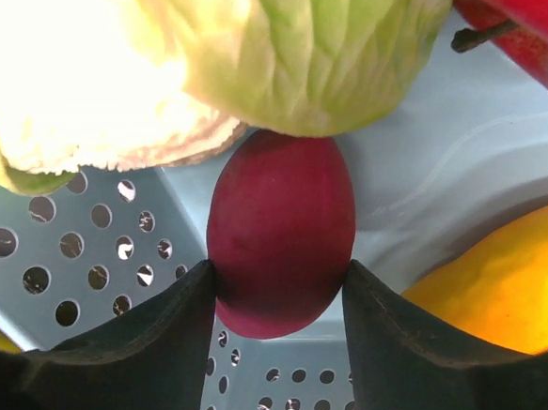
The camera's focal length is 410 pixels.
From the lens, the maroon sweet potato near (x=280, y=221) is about 11.4 centimetres away.
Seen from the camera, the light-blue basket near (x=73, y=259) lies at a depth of 13.2 centimetres.
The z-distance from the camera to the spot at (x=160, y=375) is 7.7 centimetres.
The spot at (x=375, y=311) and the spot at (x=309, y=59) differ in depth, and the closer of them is the spot at (x=309, y=59).
